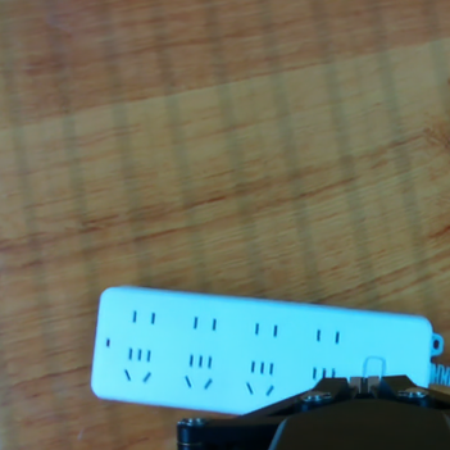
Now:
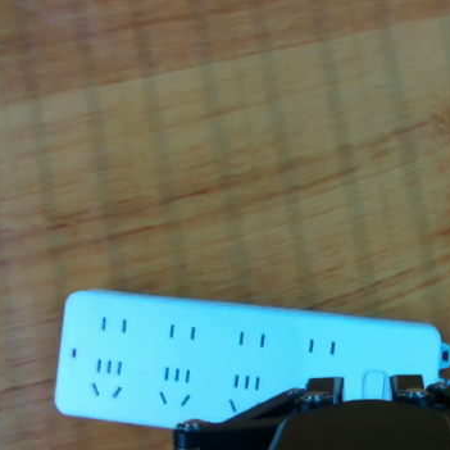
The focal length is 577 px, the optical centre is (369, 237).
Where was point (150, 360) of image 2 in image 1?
[176, 349]
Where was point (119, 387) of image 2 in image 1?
[149, 373]
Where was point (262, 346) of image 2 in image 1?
[275, 336]
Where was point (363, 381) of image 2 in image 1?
[364, 368]
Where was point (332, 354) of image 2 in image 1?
[337, 343]
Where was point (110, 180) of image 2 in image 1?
[136, 187]
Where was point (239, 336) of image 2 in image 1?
[254, 327]
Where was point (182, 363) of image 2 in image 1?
[205, 351]
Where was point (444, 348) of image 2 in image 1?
[435, 337]
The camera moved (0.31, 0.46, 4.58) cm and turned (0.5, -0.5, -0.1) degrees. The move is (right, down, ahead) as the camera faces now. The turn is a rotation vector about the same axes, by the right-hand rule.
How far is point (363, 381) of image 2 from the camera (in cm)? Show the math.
In image 1: (364, 368)
Lens distortion: small
Without the rotation = (364, 368) rotated by (-0.5, 0.5, 0.1) degrees = (369, 373)
Disparity in y = 373 − 381 = -8 px, too small to triangulate
Depth by eye ≈ 33.7 cm
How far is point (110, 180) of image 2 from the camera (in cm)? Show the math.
In image 1: (136, 187)
Lens distortion: small
Without the rotation = (136, 187) rotated by (-0.5, 0.5, 0.1) degrees = (142, 192)
Disparity in x = 142 − 110 = 32 px
Pixels from centre = 142 − 369 = -227 px
Depth = (focal length × move right − pixels from centre × move ahead) / disparity = (577 × 0.31 − (-227) × 4.58) / 32 = (178.87 − (-1039.66)) / 32 = 1218.53 / 32 = 38.1 cm
